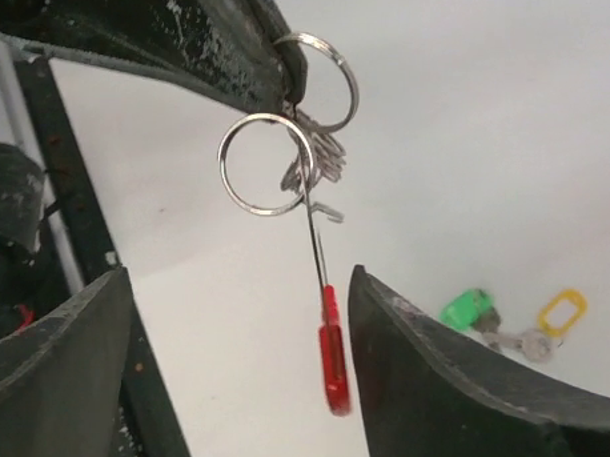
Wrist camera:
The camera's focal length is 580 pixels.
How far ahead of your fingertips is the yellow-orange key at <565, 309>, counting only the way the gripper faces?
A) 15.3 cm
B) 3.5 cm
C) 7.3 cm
A
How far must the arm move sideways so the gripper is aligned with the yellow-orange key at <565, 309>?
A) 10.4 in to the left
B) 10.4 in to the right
B
